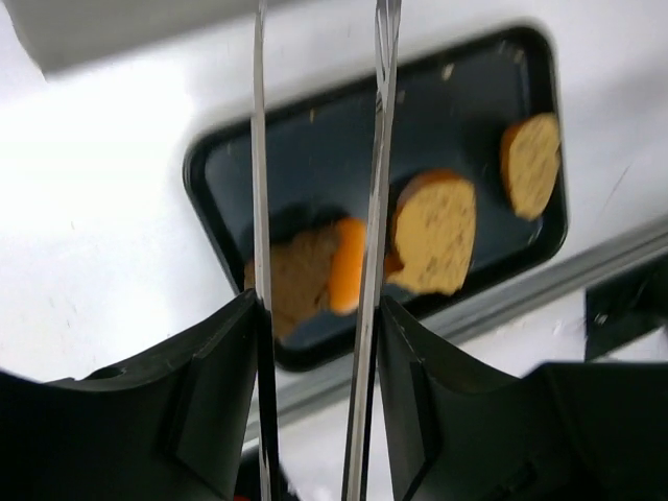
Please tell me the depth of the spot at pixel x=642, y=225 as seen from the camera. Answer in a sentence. From the lens, the spot at pixel x=642, y=225 is about 0.497 metres away.
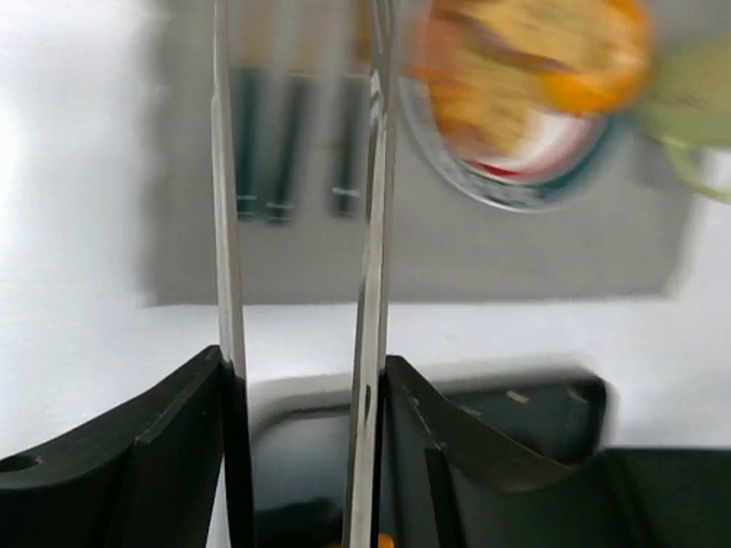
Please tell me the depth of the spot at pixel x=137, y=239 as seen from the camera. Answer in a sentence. From the lens, the spot at pixel x=137, y=239 is about 0.301 metres away.
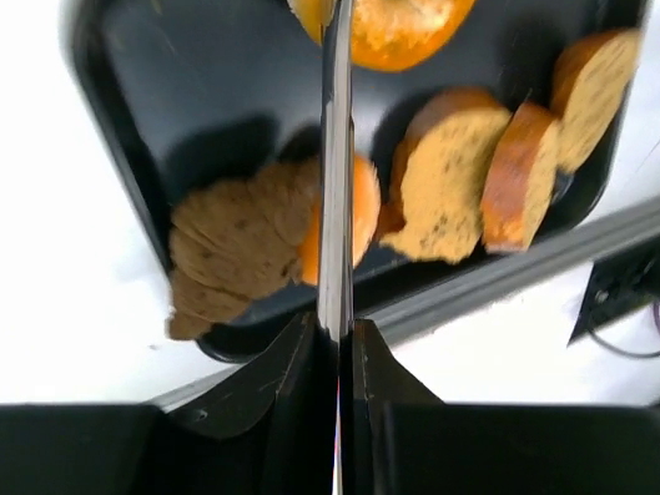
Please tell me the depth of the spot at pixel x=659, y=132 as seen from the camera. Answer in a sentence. From the lens, the spot at pixel x=659, y=132 is about 0.422 metres away.
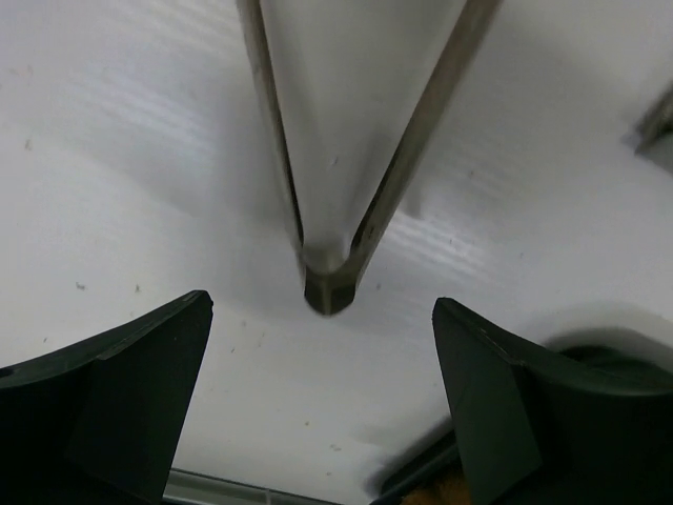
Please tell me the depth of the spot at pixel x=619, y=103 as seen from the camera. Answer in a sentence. From the lens, the spot at pixel x=619, y=103 is about 0.134 metres away.
